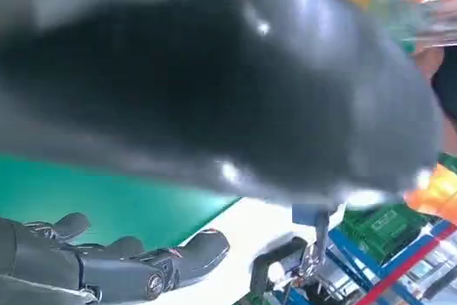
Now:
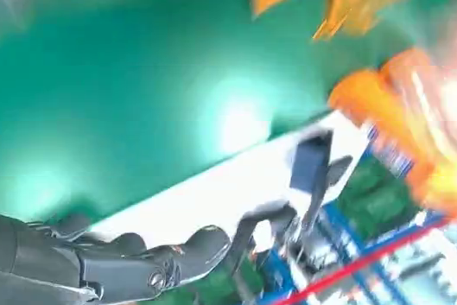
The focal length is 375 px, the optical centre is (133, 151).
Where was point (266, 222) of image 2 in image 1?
[278, 258]
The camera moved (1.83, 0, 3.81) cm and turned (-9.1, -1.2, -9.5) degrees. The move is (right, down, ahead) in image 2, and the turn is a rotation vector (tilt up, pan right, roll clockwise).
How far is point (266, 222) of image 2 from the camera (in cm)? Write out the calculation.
Match in image 1: (278, 258)
Lens distortion: small
With the camera's turn undone = (278, 258) rotated by (9.1, 1.2, 9.5) degrees = (267, 219)
Parallax in y = 219 − 222 = -3 px, too small to triangulate
Depth by eye ≈ 104.2 cm
